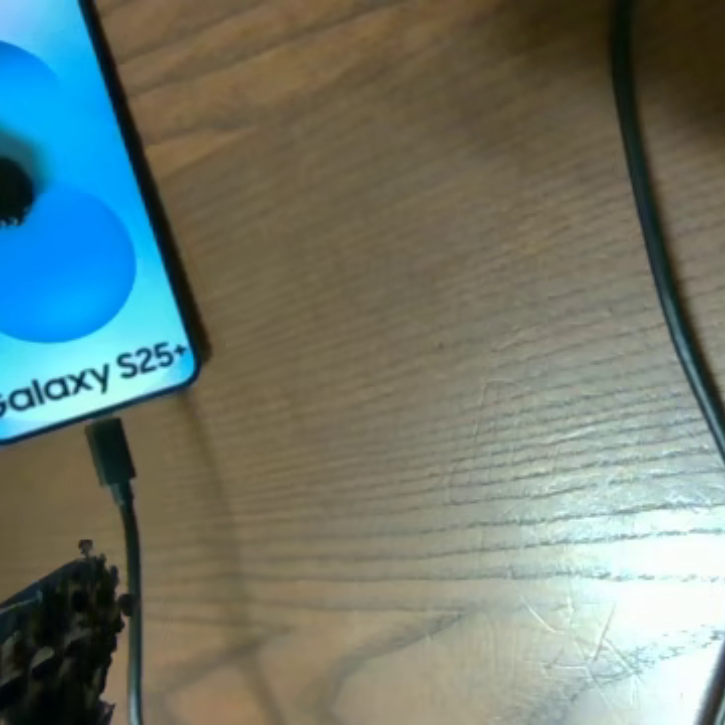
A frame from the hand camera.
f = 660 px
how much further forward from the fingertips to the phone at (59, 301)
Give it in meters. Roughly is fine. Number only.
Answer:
0.15
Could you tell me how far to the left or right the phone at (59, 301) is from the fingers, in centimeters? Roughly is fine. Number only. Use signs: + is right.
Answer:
-13
